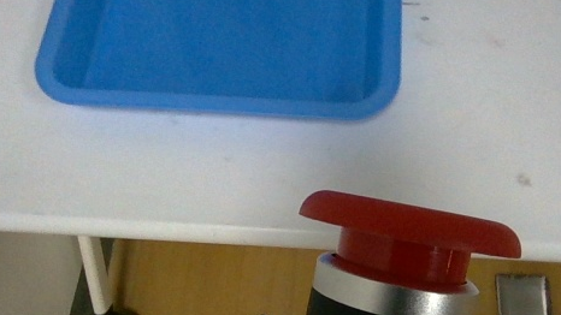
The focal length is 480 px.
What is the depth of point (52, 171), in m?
0.369
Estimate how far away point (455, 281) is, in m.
0.081
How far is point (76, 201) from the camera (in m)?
0.360
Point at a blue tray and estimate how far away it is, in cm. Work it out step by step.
Position in the image: (269, 23)
Endpoints: (48, 22), (400, 22)
Apparent span = 400 − 48 = 352 px
Real span ≈ 29.6 cm
Depth = focal length × real span / apparent span = 480 × 29.6 / 352 = 40.4 cm
